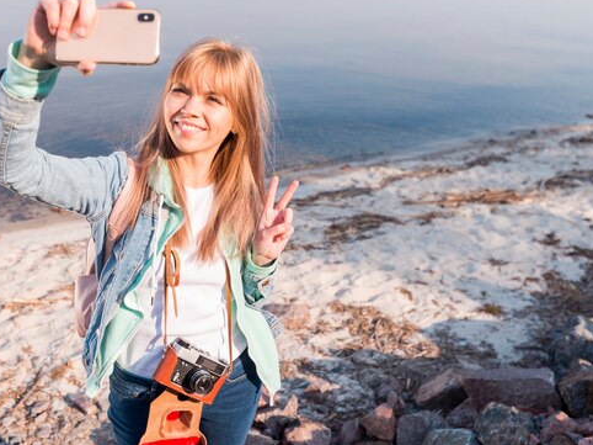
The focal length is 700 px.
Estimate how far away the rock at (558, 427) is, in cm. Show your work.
Edges: (541, 426), (576, 426)
True size ~ 20.3 cm
Size in pixels = 576 - 541 = 35 px
Depth = focal length * true size / size in pixels = 700 * 20.3 / 35 = 406.0 cm
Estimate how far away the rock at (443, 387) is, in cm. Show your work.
Edges: (414, 403), (463, 375)
True size ~ 38.2 cm
Size in pixels = sqrt((463 - 414)**2 + (403 - 375)**2) = 56 px
Depth = focal length * true size / size in pixels = 700 * 38.2 / 56 = 477.5 cm
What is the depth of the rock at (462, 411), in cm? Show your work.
Edges: (449, 426), (475, 405)
True size ~ 21.2 cm
Size in pixels = sqrt((475 - 449)**2 + (426 - 405)**2) = 33 px
Depth = focal length * true size / size in pixels = 700 * 21.2 / 33 = 449.7 cm
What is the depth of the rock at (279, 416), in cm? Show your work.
Edges: (295, 395), (262, 432)
True size ~ 32.0 cm
Size in pixels = sqrt((295 - 262)**2 + (432 - 395)**2) = 50 px
Depth = focal length * true size / size in pixels = 700 * 32.0 / 50 = 448.0 cm
